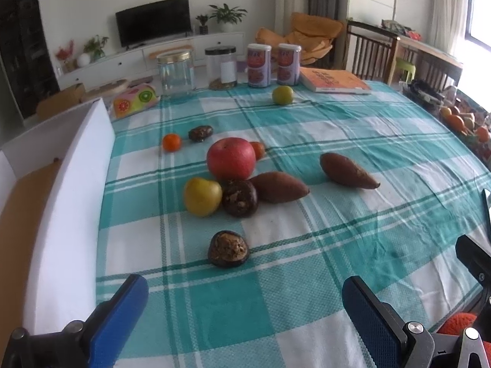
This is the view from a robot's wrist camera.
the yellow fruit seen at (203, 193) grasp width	4.4 cm
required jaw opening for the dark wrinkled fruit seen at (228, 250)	4.2 cm
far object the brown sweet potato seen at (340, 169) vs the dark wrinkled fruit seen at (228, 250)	the brown sweet potato
